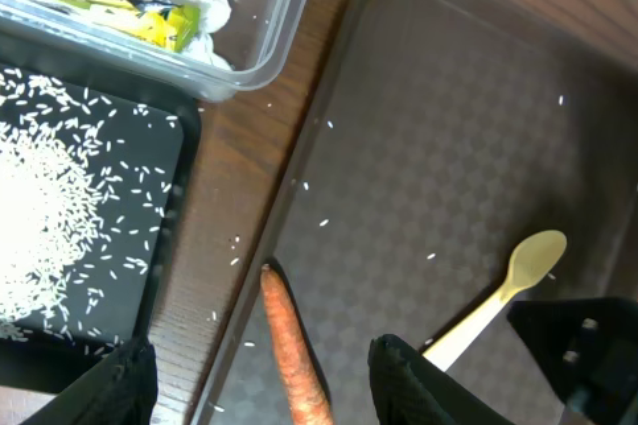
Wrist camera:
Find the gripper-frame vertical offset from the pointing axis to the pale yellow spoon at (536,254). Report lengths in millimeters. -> 107 down
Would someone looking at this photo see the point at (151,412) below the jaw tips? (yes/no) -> Yes
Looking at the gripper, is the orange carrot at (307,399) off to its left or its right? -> right
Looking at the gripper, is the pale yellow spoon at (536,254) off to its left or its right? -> right
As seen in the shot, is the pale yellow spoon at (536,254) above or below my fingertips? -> Above
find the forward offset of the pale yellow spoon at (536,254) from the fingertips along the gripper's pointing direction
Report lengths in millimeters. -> 211
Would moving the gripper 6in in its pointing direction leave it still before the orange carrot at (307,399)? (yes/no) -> No
